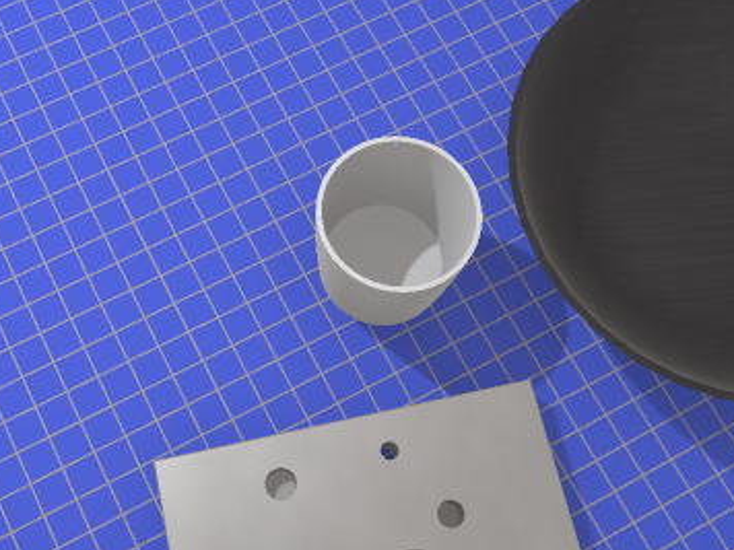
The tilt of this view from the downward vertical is 18°.
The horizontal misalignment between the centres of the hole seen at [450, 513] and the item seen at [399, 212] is 3.7 inches.
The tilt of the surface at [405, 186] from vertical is 4°.
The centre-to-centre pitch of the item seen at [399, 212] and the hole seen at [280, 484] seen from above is 3.6 inches.
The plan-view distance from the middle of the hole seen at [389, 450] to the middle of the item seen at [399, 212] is 2.8 inches.
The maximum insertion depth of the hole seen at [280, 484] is 0.3 inches.
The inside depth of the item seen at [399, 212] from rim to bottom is 2.0 inches.
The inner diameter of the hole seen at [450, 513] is 0.4 inches.
